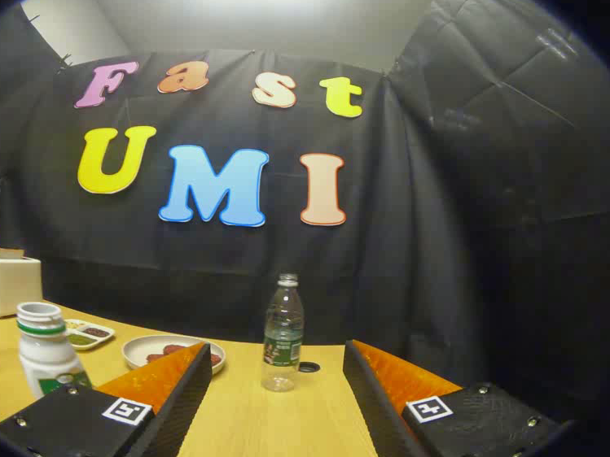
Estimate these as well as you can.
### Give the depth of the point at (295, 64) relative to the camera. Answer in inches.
~37.7 inches.

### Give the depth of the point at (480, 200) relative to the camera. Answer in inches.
~26.6 inches.

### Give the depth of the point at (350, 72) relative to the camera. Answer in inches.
~40.0 inches.

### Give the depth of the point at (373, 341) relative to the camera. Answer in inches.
~33.4 inches.

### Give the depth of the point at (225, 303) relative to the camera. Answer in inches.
~30.1 inches.

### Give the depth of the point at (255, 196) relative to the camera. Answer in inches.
~32.8 inches.

